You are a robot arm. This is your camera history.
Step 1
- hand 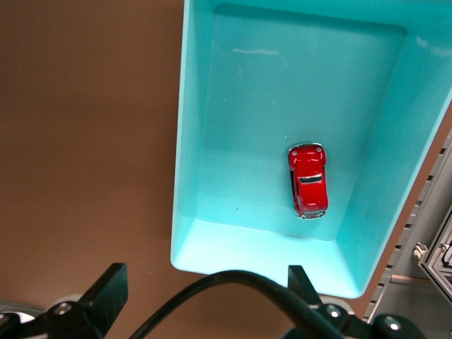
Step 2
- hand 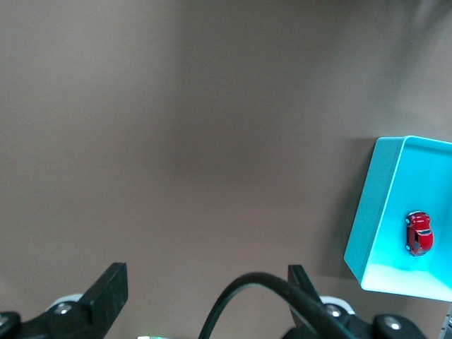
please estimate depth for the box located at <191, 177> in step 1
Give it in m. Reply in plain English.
Estimated at 0.354 m.
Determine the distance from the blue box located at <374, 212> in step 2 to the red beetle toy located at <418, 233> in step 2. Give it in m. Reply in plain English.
About 0.149 m.
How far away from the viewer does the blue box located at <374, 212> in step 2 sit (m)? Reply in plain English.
That's 0.517 m.
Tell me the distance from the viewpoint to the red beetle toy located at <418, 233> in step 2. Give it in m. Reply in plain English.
Roughly 0.575 m from the viewpoint.
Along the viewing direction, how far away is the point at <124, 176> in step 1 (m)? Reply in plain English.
Around 0.395 m.
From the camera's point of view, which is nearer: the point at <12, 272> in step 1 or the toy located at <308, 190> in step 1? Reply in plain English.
The closer one is the toy located at <308, 190> in step 1.
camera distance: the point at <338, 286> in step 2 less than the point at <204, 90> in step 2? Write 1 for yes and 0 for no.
0
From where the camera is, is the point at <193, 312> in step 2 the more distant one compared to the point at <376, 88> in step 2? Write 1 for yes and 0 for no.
1
